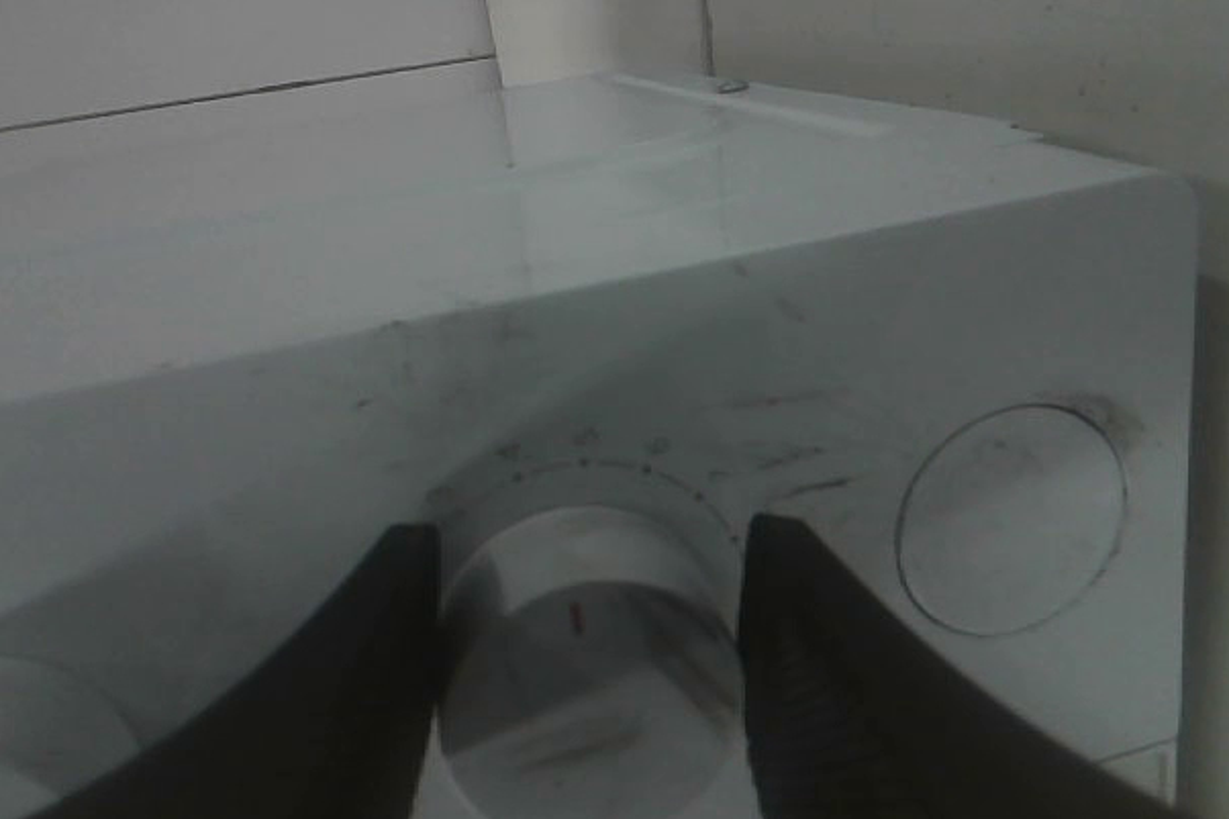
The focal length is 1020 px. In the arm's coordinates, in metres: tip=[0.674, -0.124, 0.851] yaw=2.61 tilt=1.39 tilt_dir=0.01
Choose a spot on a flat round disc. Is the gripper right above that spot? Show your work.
Flat round disc: pixel (1013, 519)
Where the gripper would land: (587, 600)
Offset right in the picture ≈ -0.005 m (measured in the arm's xy plane; from this camera angle, the point appears right of the landing spot)
Offset up in the picture ≈ -0.013 m (measured in the arm's xy plane; from this camera angle, the point appears above the landing spot)
Picture right, in the arm's axes = (cos(yaw), sin(yaw)) = (cos(2.61), sin(2.61)) = (-0.862, 0.507)
Picture up, in the arm's axes = (-sin(yaw), cos(yaw)) = (-0.507, -0.862)
Move = offset right × picture right + offset up × picture up = -0.005 × (-0.862, 0.507) + (-0.013) × (-0.507, -0.862) = (0.011, 0.009) m
Target = tip + move = (0.674, -0.124) + (0.011, 0.009) = (0.685, -0.115) m
Length of the move = √(0.011² + 0.009²) = 0.014 m
Lined up (within 0.02 m)? 0.014 < 0.02, so yes
